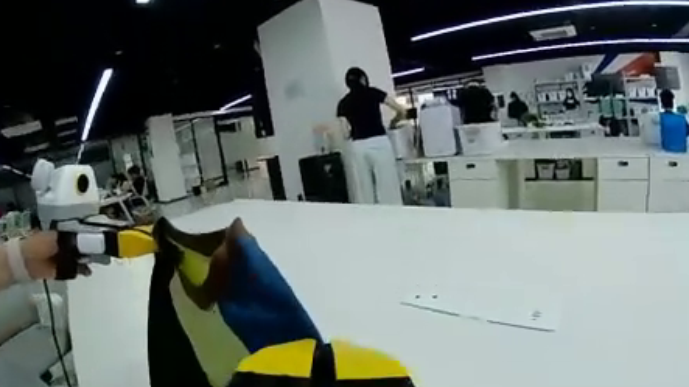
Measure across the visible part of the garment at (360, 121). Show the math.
Physical size ≈ 40.8 cm
Endpoints: (360, 89), (360, 139)
Apparent size = 139 − 89 = 50 px
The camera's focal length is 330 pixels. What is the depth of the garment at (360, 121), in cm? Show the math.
Distance from the camera = focal length × physical size / apparent size = 330 × 40.8 / 50 = 269.3 cm
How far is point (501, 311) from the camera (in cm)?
46.4
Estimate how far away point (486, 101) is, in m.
3.76
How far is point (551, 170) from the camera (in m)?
3.76
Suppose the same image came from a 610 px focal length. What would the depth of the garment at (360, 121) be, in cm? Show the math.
Distance from the camera = focal length × physical size / apparent size = 610 × 40.8 / 50 = 497.8 cm
